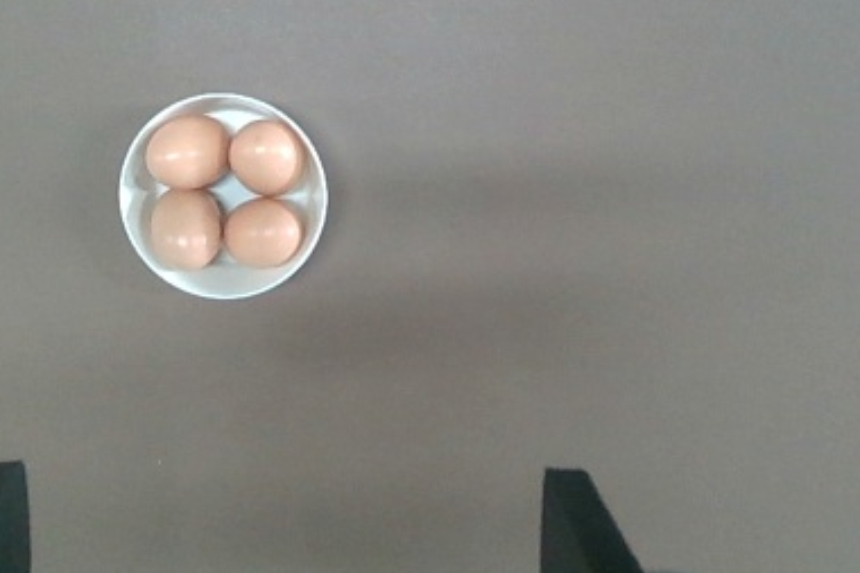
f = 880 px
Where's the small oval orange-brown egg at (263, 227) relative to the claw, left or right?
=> left
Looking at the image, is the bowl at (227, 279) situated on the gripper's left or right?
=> left
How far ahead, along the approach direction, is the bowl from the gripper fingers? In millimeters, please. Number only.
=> 350
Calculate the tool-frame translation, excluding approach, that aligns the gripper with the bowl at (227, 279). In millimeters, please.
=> 59 left, 46 down
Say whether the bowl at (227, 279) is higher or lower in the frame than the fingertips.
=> higher
